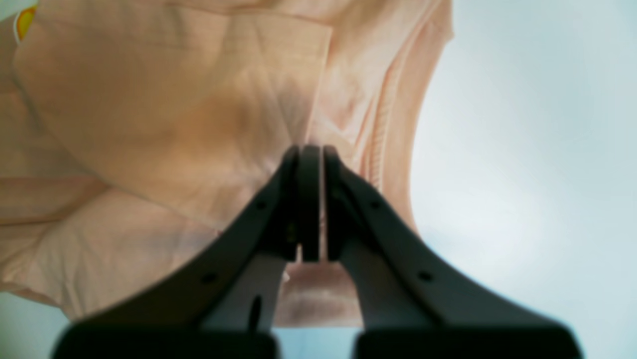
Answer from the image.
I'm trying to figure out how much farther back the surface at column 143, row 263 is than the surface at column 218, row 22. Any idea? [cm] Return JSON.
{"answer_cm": 2.3}
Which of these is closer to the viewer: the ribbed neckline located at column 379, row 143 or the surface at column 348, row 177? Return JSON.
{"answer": "surface at column 348, row 177"}
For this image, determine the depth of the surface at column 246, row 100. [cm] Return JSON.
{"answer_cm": 12.3}
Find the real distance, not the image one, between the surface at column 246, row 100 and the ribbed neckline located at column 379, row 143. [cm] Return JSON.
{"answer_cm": 7.0}
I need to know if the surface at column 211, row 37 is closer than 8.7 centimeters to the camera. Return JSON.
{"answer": false}
